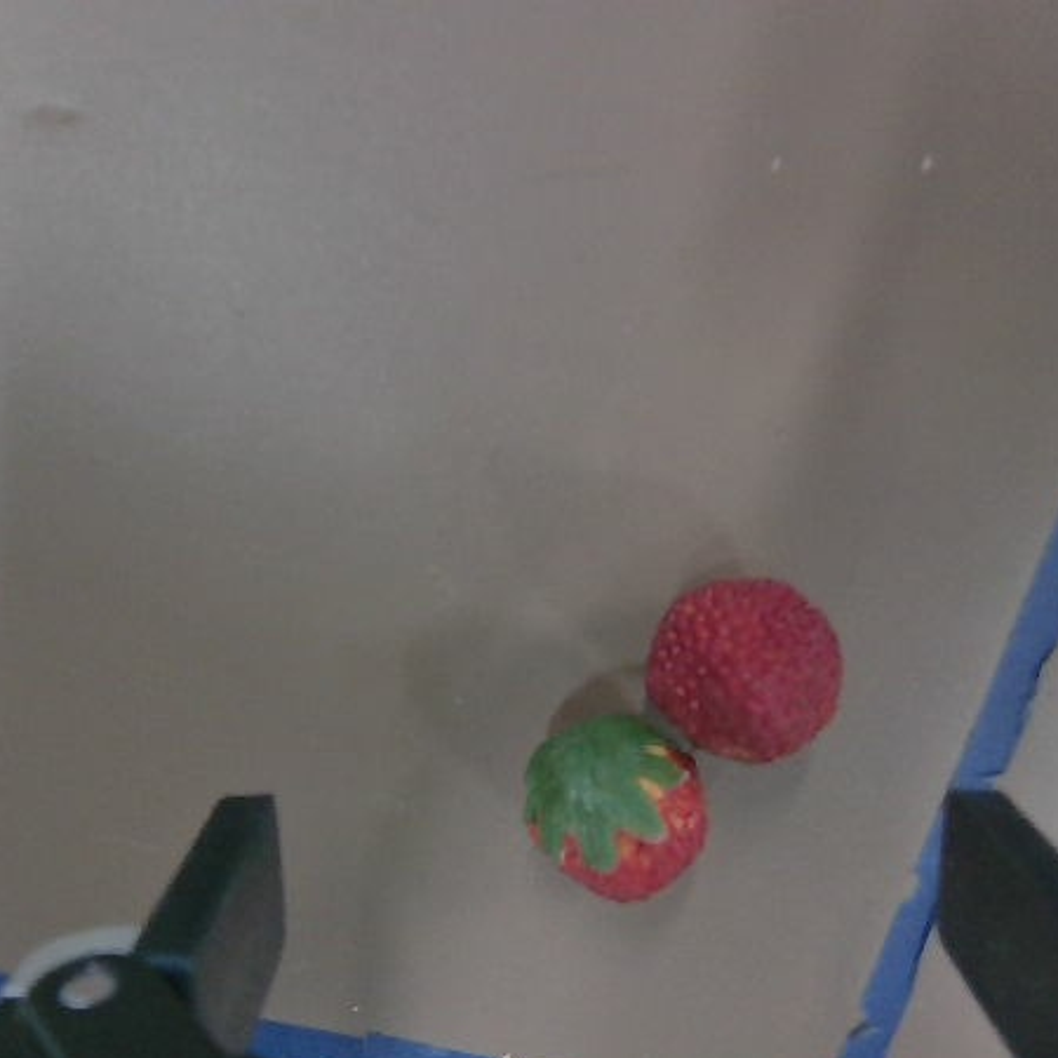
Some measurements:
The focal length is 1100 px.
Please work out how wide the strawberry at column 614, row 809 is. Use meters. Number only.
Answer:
0.031
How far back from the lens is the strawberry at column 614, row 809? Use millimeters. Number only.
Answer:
181
